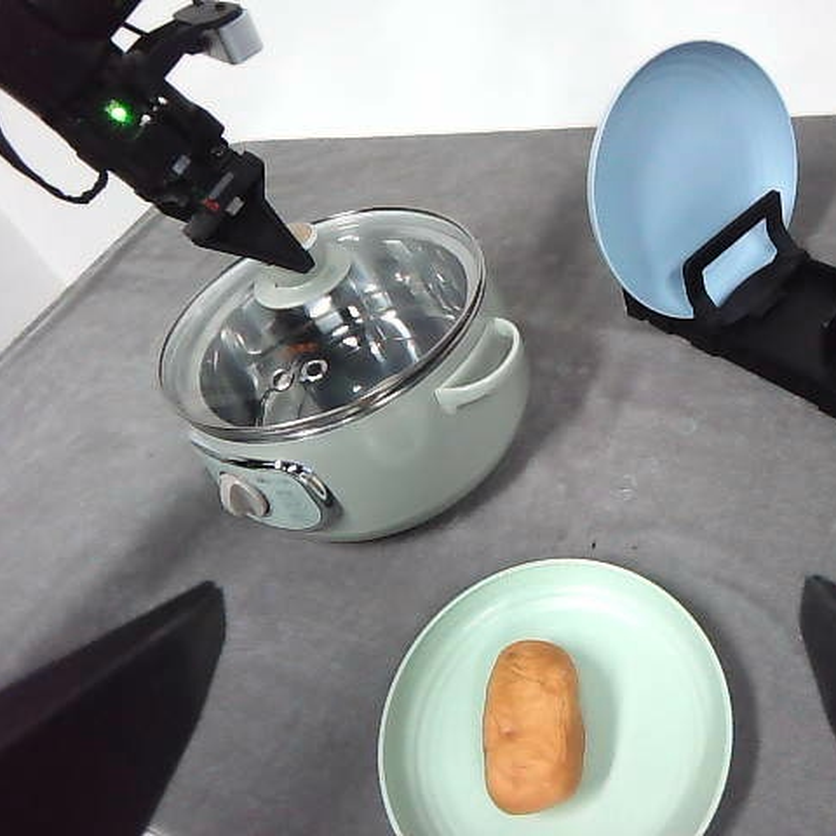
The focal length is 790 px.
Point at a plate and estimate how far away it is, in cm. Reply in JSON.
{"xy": [655, 697], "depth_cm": 45.1}
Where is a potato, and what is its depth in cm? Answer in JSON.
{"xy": [530, 714], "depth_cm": 41.5}
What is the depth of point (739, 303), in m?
0.623
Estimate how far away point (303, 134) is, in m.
1.093
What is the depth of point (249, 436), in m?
0.502
